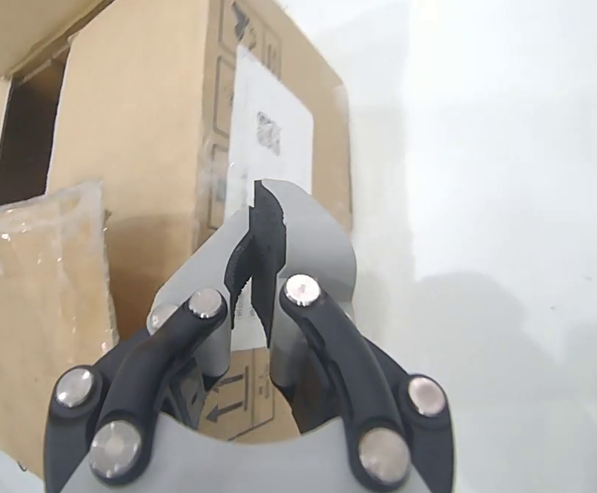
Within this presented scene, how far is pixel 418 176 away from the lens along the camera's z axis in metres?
0.236

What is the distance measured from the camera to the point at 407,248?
0.236 metres

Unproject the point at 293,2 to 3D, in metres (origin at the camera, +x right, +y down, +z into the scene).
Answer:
(-0.004, -0.221, 0.299)

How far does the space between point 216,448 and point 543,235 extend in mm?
208

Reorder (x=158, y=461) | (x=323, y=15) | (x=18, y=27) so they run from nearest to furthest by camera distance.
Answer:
(x=158, y=461) → (x=18, y=27) → (x=323, y=15)

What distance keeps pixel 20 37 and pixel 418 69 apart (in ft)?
0.892

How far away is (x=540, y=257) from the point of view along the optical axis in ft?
0.665

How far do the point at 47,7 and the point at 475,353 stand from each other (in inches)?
12.67

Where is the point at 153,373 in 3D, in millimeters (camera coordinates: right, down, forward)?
(-29, 25, 70)

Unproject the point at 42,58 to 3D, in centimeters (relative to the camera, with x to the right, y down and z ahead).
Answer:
(-17.5, -12.8, 20.9)

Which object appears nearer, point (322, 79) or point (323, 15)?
point (322, 79)

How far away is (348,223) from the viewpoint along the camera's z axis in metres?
0.247

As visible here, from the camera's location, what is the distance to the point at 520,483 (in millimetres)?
199

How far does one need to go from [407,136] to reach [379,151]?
0.82 inches

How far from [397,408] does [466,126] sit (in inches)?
8.06

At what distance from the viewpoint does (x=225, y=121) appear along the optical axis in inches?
5.70

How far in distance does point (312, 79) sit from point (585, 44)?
0.522 feet

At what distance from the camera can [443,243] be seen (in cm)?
22.7

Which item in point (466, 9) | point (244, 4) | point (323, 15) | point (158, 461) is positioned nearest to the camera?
point (158, 461)

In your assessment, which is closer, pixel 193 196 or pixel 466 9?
pixel 193 196

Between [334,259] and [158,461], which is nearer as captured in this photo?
[158,461]

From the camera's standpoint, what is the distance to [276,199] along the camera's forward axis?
107 millimetres

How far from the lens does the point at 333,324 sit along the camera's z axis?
0.081m
